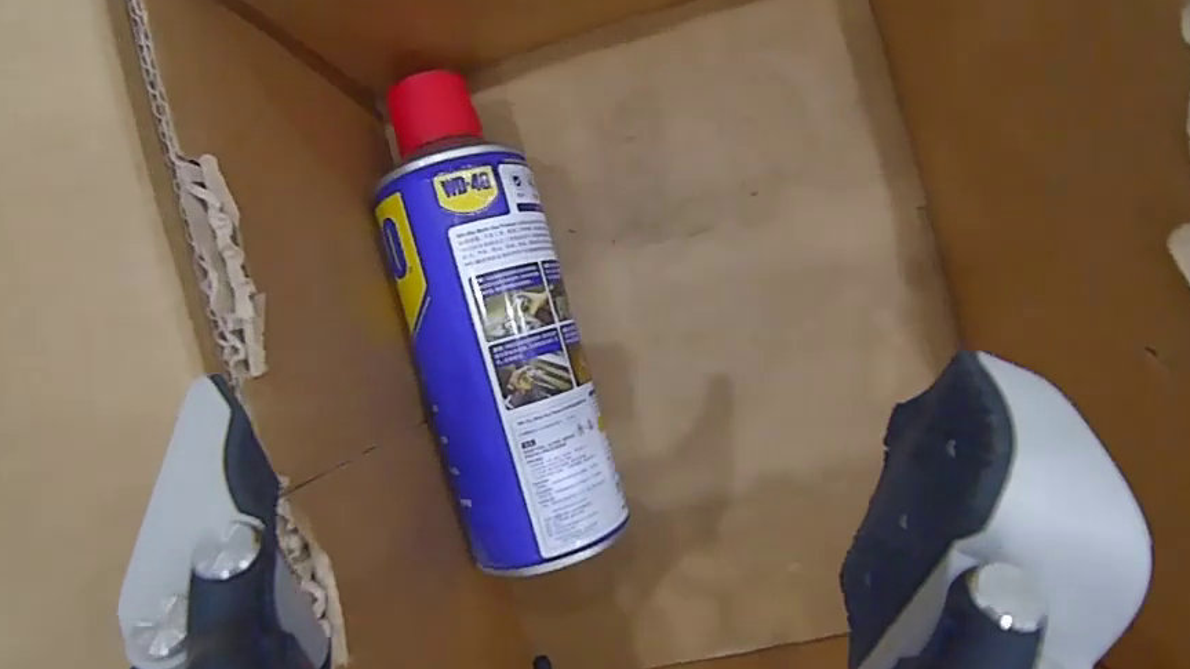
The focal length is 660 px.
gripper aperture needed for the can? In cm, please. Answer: approximately 6.2 centimetres
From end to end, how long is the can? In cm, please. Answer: approximately 19.2 centimetres
